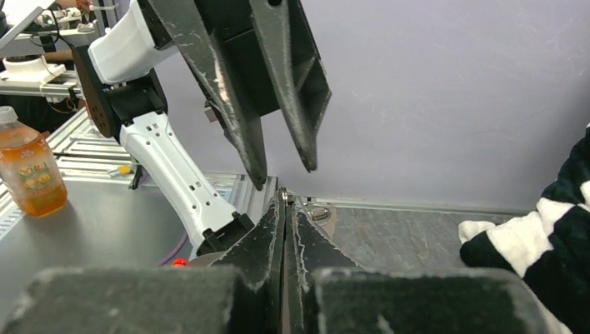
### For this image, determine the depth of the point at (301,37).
Approximately 19.5 centimetres.

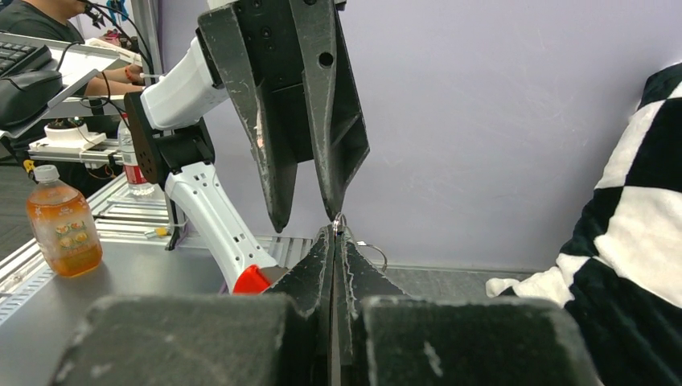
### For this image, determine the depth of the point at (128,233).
Approximately 77.2 centimetres.

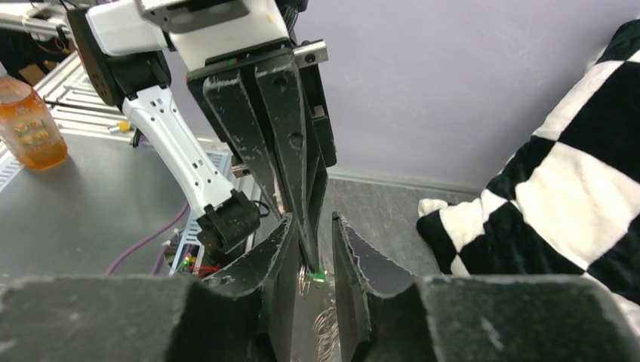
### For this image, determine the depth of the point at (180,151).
Approximately 46.5 centimetres.

